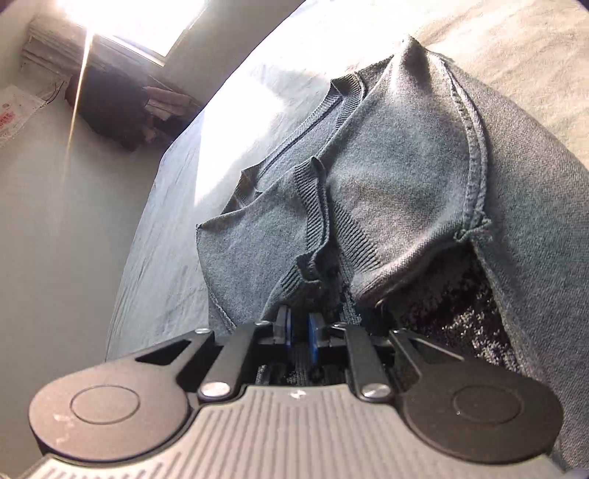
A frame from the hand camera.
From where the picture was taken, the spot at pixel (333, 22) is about 0.404 metres away.
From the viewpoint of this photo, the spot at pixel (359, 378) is 0.064 metres away.
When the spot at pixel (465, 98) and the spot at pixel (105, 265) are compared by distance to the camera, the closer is the spot at pixel (465, 98).
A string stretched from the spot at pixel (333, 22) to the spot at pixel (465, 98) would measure 0.449 metres.
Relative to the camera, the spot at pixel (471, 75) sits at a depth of 0.139 metres.
